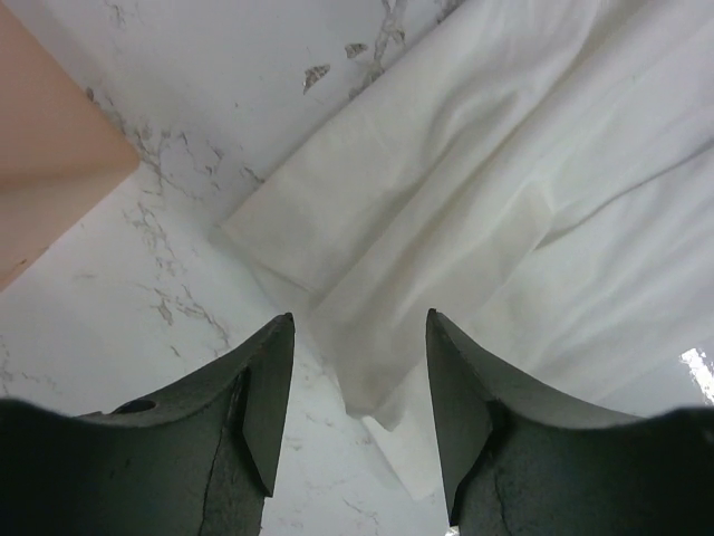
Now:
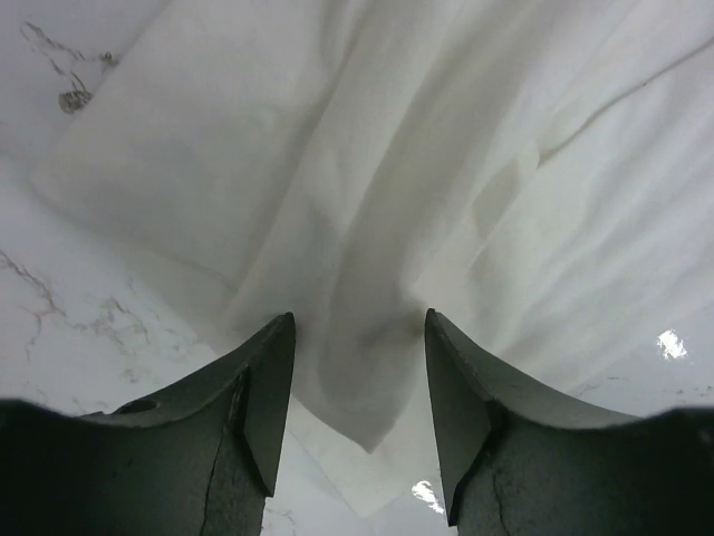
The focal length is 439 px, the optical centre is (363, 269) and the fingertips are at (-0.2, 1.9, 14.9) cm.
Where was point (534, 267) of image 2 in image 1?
[557, 309]
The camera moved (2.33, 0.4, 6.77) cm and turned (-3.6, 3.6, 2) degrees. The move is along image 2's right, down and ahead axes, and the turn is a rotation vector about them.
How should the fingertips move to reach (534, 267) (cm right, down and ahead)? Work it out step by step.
Same point in image 1: (557, 309)
Lens distortion: small
With the camera's turn undone = (557, 309) rotated by (3.6, -3.6, -2) degrees = (525, 275)
Parallax in x = 525 − 534 = -9 px, too small to triangulate
Depth ≈ 16.6 cm
Right of the camera = (x − centre x) × depth ÷ focal length = (534 − 363) × 16.6 ÷ 439 = 6.5 cm
Down from the camera = (y − centre y) × depth ÷ focal length = (267 − 269) × 16.6 ÷ 439 = -0.1 cm
Offset = (right, down, depth) − fingertips = (6.5, -0.1, 16.6) − (-0.2, 1.9, 14.9) = (6.7, -2.0, 1.7) cm
Would the fingertips close on that exact spot? no
